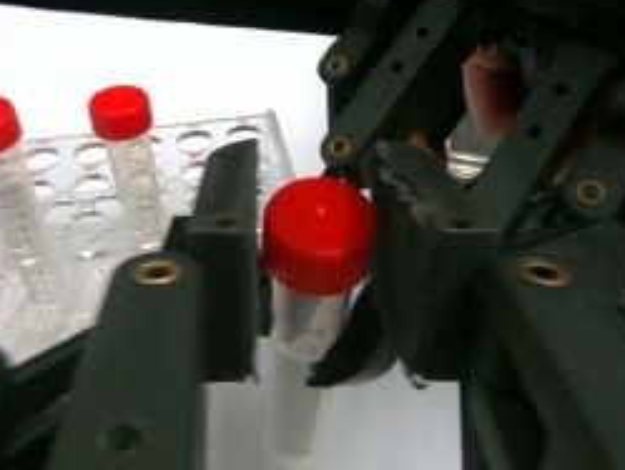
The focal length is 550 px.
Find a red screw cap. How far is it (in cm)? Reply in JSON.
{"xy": [119, 106], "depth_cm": 18.4}
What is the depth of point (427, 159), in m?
0.090
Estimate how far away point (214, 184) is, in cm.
8.5
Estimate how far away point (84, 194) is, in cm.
23.8
